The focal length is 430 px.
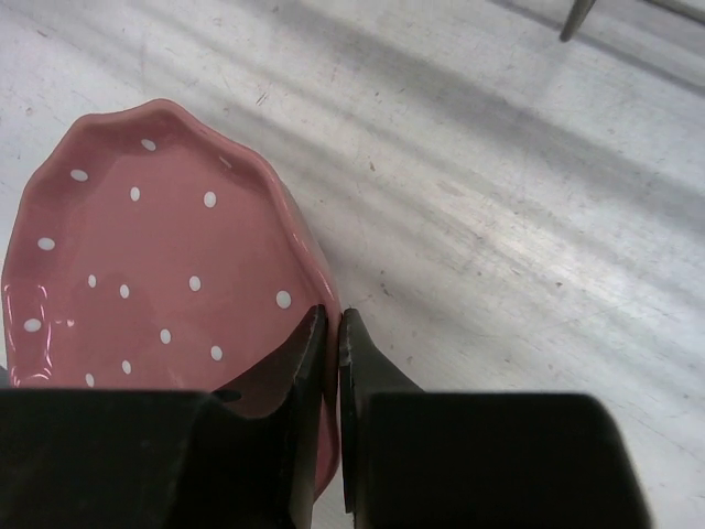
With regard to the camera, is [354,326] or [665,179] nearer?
[354,326]

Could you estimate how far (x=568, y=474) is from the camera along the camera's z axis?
3.2 centimetres

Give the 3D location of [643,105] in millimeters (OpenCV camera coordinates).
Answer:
(118, -68, 174)

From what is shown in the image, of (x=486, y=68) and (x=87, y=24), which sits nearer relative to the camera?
(x=486, y=68)

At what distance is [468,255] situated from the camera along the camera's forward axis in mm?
188

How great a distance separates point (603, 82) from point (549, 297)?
0.09 m

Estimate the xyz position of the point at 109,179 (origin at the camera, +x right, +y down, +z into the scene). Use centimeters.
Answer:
(-11.1, -4.2, 19.5)

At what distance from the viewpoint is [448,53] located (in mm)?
191

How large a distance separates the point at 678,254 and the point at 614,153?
47 mm

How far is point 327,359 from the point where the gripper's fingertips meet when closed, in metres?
0.02

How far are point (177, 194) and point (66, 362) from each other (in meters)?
0.11

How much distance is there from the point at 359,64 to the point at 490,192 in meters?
0.09

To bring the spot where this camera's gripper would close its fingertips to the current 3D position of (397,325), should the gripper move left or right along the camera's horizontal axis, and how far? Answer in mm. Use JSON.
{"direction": "right", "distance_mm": 26}

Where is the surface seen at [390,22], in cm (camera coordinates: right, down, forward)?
(1.7, -11.5, 19.7)

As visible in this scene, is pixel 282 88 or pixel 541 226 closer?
pixel 541 226

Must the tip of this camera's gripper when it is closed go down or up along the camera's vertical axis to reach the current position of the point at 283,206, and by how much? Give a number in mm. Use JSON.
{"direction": "up", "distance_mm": 39}

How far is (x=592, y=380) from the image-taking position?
177 millimetres

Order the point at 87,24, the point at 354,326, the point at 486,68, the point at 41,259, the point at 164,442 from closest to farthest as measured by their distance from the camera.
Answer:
the point at 164,442
the point at 354,326
the point at 486,68
the point at 41,259
the point at 87,24

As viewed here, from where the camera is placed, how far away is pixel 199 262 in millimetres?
177

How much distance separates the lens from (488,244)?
18.7cm

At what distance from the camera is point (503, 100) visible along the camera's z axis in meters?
0.19

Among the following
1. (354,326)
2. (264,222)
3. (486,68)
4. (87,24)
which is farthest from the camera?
(87,24)

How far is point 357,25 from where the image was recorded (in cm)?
20.1

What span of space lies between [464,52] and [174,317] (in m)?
0.17

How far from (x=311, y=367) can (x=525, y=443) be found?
0.214ft

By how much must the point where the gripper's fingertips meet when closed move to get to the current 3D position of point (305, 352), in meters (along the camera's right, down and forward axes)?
(-0.005, 0.002, -0.048)

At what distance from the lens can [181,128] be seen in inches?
6.75
